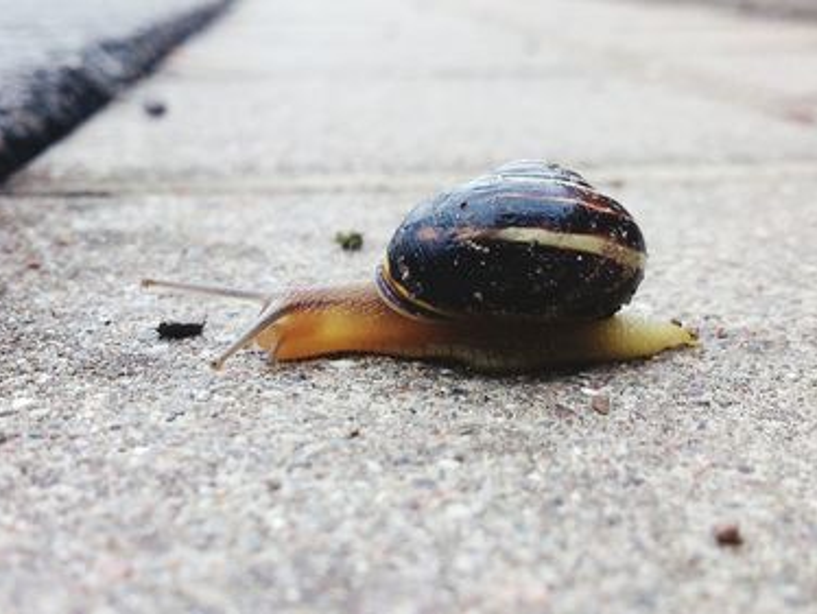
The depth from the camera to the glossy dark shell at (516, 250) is 13 cm.
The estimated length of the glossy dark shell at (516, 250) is 2 cm.
